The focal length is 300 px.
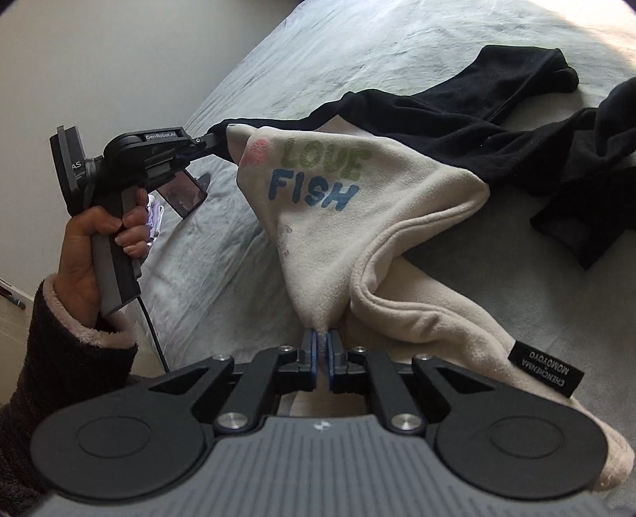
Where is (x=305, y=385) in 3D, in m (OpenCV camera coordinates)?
(-0.005, 0.040, 0.093)

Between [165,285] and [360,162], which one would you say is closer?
[360,162]

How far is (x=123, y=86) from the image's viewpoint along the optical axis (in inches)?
48.22

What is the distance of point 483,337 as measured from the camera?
0.378 ft

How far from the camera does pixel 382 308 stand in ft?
0.445

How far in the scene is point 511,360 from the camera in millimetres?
107

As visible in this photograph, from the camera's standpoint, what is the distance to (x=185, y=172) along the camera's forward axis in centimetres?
46.4

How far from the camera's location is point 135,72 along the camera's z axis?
1.243 meters

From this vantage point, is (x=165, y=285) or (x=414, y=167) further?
(x=165, y=285)

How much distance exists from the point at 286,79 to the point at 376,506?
69.1cm

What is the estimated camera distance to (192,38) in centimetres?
140.3

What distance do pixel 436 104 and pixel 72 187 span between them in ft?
1.097

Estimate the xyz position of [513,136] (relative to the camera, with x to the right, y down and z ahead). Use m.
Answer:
(0.136, -0.089, 0.160)

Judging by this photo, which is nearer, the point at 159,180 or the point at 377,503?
the point at 377,503

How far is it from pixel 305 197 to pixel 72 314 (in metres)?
0.236

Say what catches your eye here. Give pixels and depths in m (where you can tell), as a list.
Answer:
- cream-and-black fleece garment [357, 223]
- grey bed [222, 254]: 0.359 m

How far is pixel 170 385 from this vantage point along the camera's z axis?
6.9cm

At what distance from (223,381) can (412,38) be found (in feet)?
1.657
